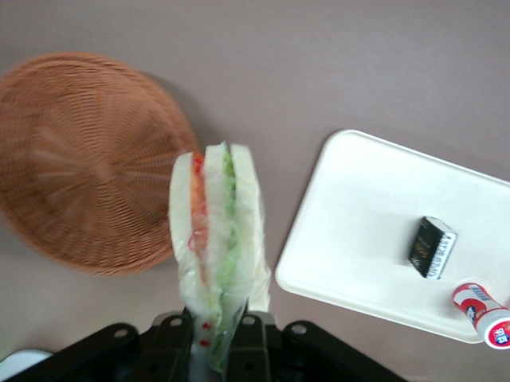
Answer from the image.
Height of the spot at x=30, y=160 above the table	1.6 centimetres
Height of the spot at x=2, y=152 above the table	3.9 centimetres
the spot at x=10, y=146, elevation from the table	3.2 centimetres
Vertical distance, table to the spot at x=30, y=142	1.6 centimetres
